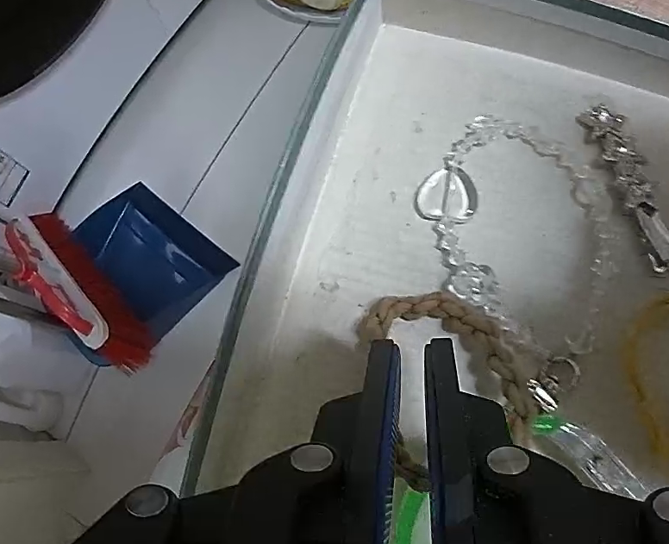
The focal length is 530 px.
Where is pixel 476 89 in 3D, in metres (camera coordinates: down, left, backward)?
(-0.066, -0.050, -0.179)

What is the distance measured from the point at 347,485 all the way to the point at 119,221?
2.746ft

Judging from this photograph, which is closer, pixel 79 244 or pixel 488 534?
pixel 488 534

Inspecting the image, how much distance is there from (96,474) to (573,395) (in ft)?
2.66

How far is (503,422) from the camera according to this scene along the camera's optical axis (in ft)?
0.30

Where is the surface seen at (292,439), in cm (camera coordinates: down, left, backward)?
(5.2, 1.4, -16.1)

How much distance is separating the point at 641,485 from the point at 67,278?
2.249 ft

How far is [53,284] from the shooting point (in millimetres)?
608

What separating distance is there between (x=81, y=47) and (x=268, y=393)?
0.74 m

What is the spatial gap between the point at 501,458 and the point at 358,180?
4.67 inches

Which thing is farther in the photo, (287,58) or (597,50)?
(287,58)

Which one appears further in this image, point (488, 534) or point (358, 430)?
point (358, 430)

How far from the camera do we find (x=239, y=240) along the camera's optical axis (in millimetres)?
808

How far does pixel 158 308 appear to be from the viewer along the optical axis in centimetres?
78.3

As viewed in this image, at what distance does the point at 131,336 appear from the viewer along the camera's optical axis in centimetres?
66.5

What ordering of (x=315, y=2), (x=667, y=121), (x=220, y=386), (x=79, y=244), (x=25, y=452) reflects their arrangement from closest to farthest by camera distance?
(x=220, y=386)
(x=667, y=121)
(x=25, y=452)
(x=79, y=244)
(x=315, y=2)

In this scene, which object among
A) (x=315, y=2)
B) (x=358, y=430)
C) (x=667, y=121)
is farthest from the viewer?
(x=315, y=2)

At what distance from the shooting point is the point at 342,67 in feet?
0.54

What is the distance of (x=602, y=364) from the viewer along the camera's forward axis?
0.490ft

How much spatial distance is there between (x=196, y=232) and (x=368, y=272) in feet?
2.25

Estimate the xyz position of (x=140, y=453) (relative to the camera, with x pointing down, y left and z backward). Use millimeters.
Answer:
(281, 303, -751)

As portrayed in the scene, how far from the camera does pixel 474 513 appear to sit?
2.77 inches

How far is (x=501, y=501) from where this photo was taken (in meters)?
0.07
